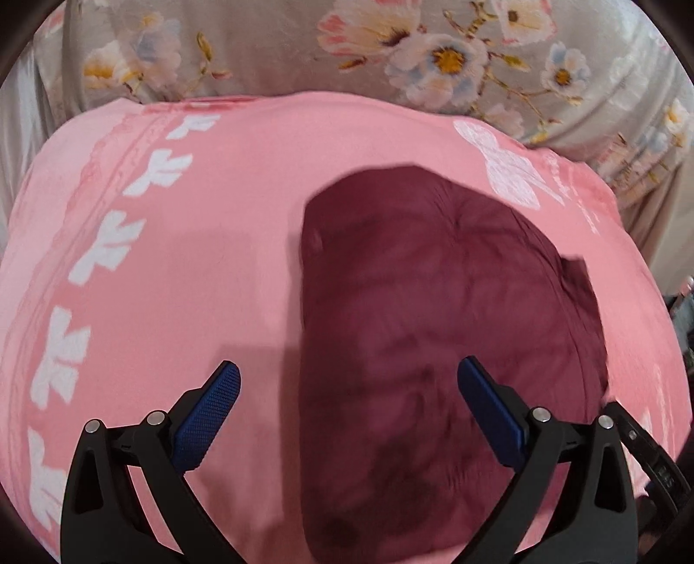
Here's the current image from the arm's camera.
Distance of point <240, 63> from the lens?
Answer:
13.5 inches
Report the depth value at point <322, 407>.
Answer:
5.0 inches
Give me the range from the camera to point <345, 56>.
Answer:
14.2 inches
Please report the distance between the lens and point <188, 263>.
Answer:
8.7 inches
